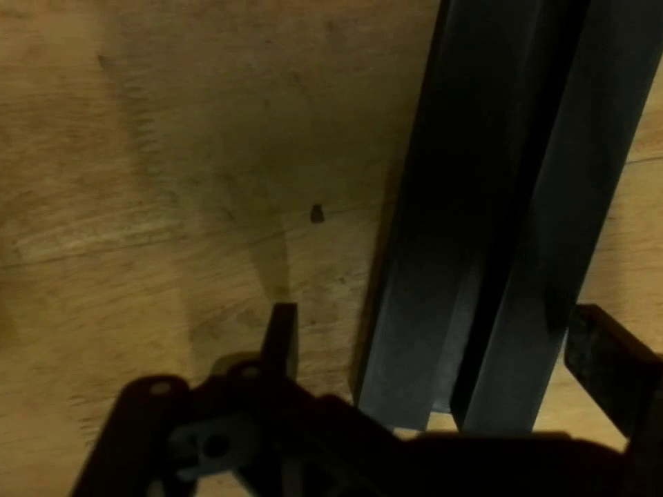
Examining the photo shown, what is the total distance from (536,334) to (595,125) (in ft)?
0.224

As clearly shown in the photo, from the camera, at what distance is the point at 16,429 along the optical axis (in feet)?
0.609

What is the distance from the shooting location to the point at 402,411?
17.8 centimetres

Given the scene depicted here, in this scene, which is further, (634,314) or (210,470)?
(634,314)

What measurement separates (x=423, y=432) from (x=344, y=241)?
8.2 cm

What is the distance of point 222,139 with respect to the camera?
15.8 cm

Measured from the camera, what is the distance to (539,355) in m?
0.170

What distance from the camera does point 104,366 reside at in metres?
0.180

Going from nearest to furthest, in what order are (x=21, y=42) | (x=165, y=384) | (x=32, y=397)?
(x=165, y=384), (x=21, y=42), (x=32, y=397)

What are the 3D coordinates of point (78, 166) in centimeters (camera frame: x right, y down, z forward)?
(-7.9, -2.6, 15.9)

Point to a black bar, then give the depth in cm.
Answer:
(458, 208), 15.7 cm

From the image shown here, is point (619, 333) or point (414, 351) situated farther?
point (414, 351)

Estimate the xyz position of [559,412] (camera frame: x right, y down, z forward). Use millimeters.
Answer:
(88, 64, 195)

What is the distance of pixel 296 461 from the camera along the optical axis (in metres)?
0.093

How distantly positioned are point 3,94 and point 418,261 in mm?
135

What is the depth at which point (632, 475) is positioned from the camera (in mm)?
75

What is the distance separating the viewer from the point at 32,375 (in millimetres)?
180

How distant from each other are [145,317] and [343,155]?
87 mm
